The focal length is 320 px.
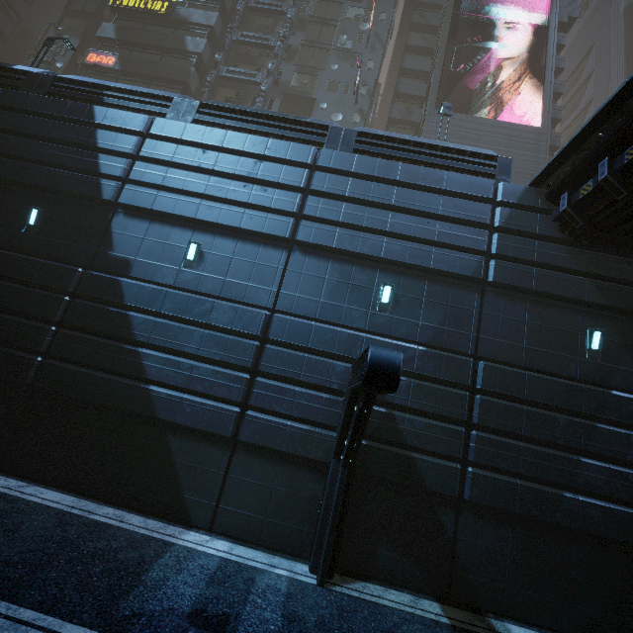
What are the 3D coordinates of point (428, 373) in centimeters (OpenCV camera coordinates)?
(309, 157, 872)

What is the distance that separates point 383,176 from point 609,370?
8703 mm

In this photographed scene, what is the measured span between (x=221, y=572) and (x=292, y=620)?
178cm

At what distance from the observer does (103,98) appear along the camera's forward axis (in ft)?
39.3

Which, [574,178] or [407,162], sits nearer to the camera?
[574,178]

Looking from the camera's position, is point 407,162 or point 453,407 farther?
point 407,162

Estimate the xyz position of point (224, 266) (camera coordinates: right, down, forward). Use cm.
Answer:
(-289, -156, 988)

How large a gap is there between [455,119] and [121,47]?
27.2 meters

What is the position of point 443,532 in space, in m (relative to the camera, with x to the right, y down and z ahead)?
(3.18, 5.41, 7.93)

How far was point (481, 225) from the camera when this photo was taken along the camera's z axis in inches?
390

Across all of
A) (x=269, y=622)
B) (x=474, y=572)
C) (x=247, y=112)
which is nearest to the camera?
(x=269, y=622)

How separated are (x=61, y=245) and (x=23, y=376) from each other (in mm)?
4148

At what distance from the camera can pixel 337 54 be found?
28.4 metres

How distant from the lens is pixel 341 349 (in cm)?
893

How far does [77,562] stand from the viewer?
19.0ft

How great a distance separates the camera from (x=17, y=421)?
8.79m

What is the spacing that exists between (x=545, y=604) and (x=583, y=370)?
231 inches

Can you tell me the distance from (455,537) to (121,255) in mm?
12420

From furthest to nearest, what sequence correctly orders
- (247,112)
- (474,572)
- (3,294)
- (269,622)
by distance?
(247,112)
(3,294)
(474,572)
(269,622)

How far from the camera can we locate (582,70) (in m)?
56.2

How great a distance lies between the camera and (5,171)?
35.0 ft

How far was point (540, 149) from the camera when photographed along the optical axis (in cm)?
2370

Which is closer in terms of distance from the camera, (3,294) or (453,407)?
(453,407)
